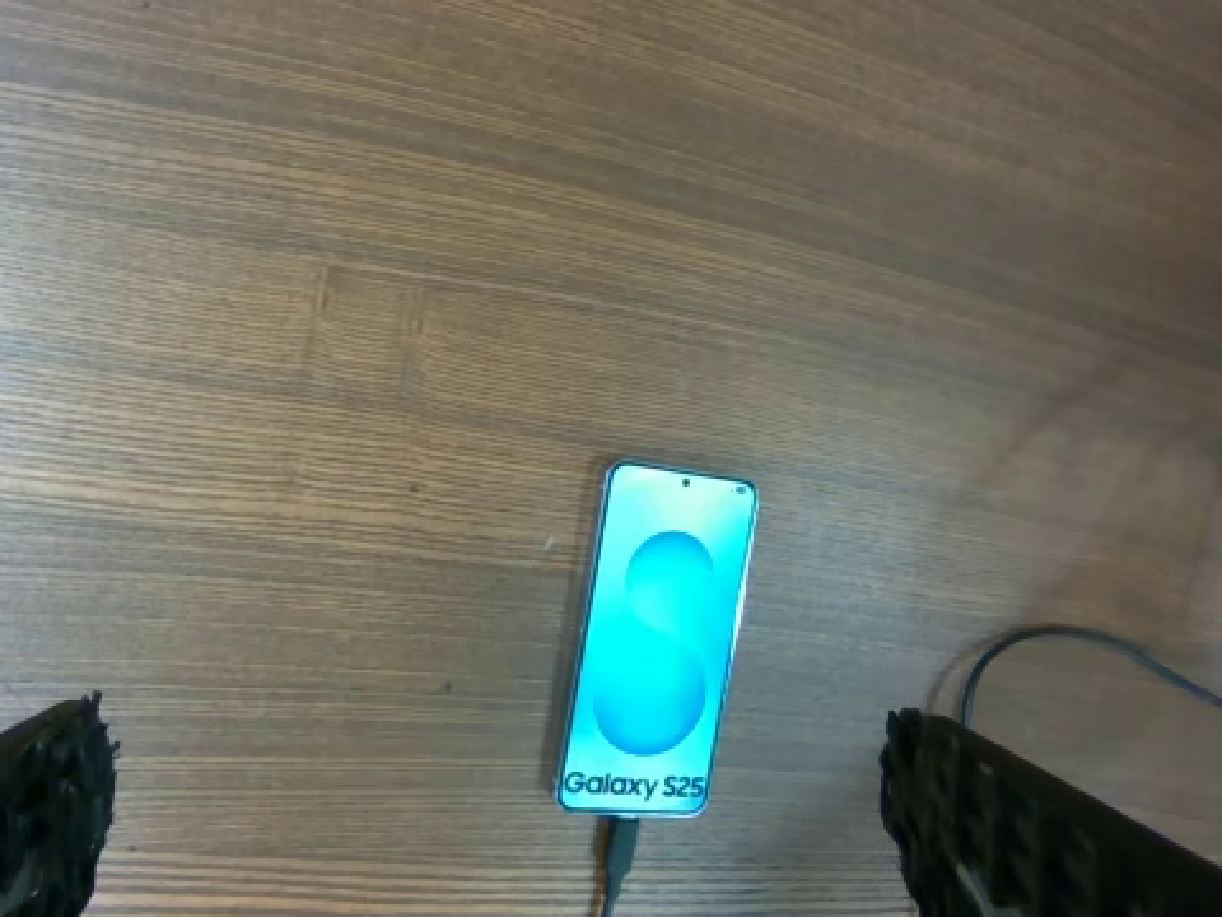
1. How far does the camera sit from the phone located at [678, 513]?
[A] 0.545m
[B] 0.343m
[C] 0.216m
[B]
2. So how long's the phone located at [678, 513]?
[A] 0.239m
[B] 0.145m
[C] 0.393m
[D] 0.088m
[B]
